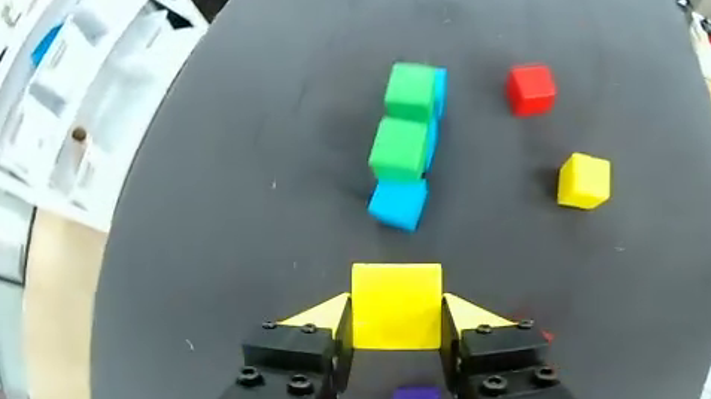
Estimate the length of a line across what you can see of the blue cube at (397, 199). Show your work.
Physical size ≈ 3.3 cm
Edges: (375, 193), (422, 207)
Size in pixels = √((422 − 375)² + (207 − 193)²) = 49 px
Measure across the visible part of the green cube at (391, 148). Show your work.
Physical size ≈ 3.1 cm
Edges: (373, 146), (425, 154)
Size in pixels = √((425 − 373)² + (154 − 146)²) = 53 px
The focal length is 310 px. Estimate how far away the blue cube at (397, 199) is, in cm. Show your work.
Depth = focal length × physical size / size in pixels = 310 × 3.3 / 49 = 20.9 cm
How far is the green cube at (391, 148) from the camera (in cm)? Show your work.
Depth = focal length × physical size / size in pixels = 310 × 3.1 / 53 = 18.1 cm
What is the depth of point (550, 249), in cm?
21.0
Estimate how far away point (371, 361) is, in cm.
19.9
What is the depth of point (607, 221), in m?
0.210
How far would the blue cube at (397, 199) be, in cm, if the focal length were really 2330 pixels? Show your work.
Depth = focal length × physical size / size in pixels = 2330 × 3.3 / 49 = 156.9 cm
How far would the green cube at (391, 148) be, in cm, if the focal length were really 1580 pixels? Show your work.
Depth = focal length × physical size / size in pixels = 1580 × 3.1 / 53 = 92.4 cm
